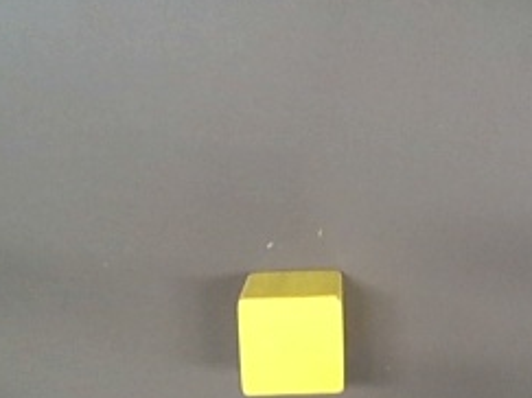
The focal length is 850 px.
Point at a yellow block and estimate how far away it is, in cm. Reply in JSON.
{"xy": [287, 311], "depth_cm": 40.0}
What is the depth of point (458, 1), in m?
0.419
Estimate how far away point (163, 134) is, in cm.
43.5
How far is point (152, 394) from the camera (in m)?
0.463
